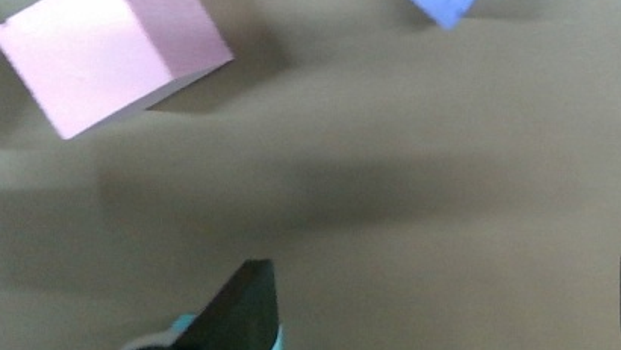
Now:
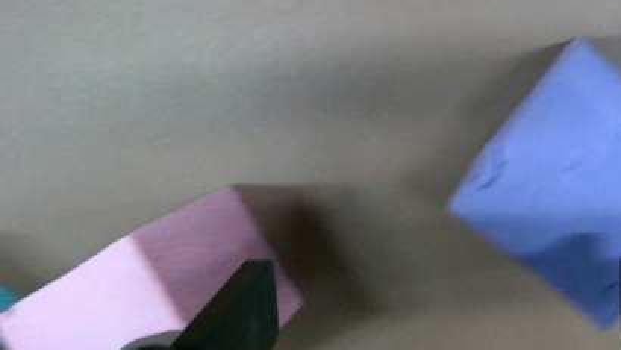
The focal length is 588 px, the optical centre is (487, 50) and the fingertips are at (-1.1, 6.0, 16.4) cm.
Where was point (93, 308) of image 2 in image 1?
[75, 20]
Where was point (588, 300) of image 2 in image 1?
[437, 7]
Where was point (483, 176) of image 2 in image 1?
out of view
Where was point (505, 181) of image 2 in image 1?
out of view
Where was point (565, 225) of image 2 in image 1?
out of view
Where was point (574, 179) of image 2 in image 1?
out of view
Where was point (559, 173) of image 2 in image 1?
out of view
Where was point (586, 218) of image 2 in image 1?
out of view
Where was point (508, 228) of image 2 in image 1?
out of view
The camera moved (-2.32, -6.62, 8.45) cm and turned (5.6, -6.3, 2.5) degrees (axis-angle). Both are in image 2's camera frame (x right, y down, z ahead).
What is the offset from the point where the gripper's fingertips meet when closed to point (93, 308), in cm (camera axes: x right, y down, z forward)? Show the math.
Match in image 1: (75, 20)
Lens distortion: small
With the camera's turn undone = (75, 20) rotated by (-5.6, 6.3, -2.5) degrees = (165, 93)
Shift in y = 93 − 308 = -215 px
Pixels from centre = 93 − 50 = 43 px
Depth = (focal length × move down − pixels from centre × move ahead) ÷ shift = (588 × (-6.62) − 43 × 8.45) ÷ (-215) = (-3892.56 − 363.35) ÷ (-215) = -4255.91 ÷ (-215) = 19.8 cm
Right of the camera ≈ -13.5 cm
Down from the camera ≈ 8.8 cm
From the fingertips = (right, down, depth) − fingertips = (-13.5, 8.8, 19.8) − (-1.1, 6.0, 16.4) = (-12.4, 2.8, 3.4) cm
Between the fingers? no
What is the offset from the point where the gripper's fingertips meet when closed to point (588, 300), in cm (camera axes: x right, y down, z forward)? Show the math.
Match in image 1: (437, 7)
Lens distortion: small
With the camera's turn undone = (437, 7) rotated by (-5.6, 6.3, -2.5) degrees = (501, 65)
Shift in y = 65 − 300 = -235 px
Pixels from centre = 65 − 50 = 15 px
Depth = (focal length × move down − pixels from centre × move ahead) ÷ shift = (588 × (-6.62) − 15 × 8.45) ÷ (-235) = (-3892.56 − 126.75) ÷ (-235) = -4019.31 ÷ (-235) = 17.1 cm
Right of the camera = (x − centre x) × depth ÷ focal length = (588 − 487) × 17.1 ÷ 588 = 2.9 cm
Down from the camera = (y − centre y) × depth ÷ focal length = (300 − 50) × 17.1 ÷ 588 = 7.3 cm
From the fingertips = (right, down, depth) − fingertips = (2.9, 7.3, 17.1) − (-1.1, 6.0, 16.4) = (4.0, 1.3, 0.7) cm
Between the fingers? maybe
